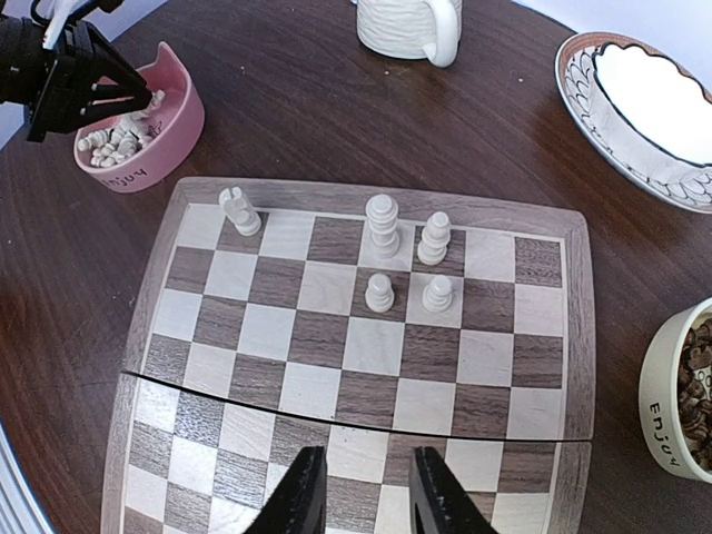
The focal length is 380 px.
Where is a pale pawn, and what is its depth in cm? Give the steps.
Location: (434, 244)
Edge pixels: (422, 234), (449, 242)
Size in the image = sqrt((449 - 422)^2 + (242 - 234)^2) = 28 px
True size ≈ 1.4 cm
Distance from the camera = focal length * true size / size in the image = 380 * 1.4 / 28 = 19.0 cm
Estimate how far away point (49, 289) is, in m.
0.259
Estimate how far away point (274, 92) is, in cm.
31.0
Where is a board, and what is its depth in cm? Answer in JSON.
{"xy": [258, 323], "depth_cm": 20.9}
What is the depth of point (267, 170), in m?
0.278
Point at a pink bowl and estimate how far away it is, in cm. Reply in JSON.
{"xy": [176, 125], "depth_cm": 26.2}
